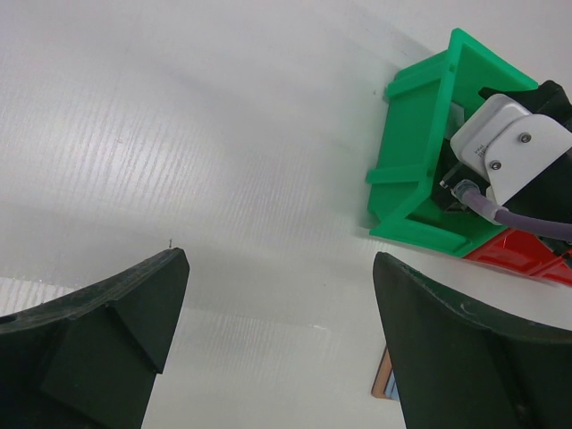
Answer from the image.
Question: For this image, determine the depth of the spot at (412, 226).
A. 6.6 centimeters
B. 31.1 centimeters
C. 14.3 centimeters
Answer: B

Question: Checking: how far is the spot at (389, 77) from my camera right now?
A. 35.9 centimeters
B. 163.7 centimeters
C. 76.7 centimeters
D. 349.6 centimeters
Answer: A

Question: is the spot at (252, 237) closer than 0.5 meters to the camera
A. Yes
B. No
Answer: A

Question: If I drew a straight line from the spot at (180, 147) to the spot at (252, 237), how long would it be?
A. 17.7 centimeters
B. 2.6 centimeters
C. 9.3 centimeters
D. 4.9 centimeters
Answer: C

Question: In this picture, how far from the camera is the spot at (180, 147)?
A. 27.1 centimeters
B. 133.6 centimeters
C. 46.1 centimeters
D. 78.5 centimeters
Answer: A

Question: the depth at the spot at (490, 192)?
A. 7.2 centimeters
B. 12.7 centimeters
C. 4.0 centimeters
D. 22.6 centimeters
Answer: D

